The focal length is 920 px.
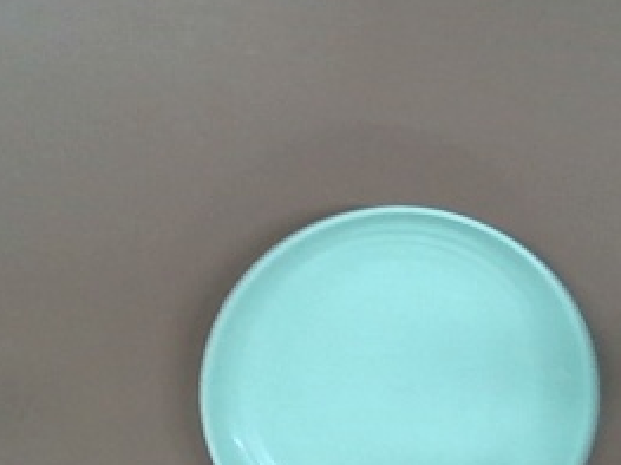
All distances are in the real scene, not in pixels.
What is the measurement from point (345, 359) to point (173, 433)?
0.103 m

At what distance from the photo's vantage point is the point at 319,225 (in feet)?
1.457

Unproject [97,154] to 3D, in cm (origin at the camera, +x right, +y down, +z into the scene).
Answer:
(-10.8, -3.9, 47.5)

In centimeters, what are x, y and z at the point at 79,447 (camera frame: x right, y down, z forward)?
(-12.7, 11.8, 49.6)

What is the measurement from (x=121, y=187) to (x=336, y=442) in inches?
6.86

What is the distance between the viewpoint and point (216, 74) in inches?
18.35

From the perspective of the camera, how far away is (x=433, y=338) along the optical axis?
47.0cm

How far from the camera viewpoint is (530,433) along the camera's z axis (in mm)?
469

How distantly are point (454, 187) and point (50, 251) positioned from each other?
212mm

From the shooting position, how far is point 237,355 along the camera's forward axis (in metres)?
0.468

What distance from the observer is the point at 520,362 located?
0.467 metres

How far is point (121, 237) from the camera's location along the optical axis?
480mm

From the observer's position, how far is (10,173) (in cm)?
48.0

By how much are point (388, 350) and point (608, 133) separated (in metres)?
0.155

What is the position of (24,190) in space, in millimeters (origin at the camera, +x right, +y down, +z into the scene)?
(-148, -21, 480)

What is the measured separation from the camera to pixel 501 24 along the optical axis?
454mm

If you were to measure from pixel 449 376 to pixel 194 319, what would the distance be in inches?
5.40

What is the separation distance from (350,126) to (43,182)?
0.161 m
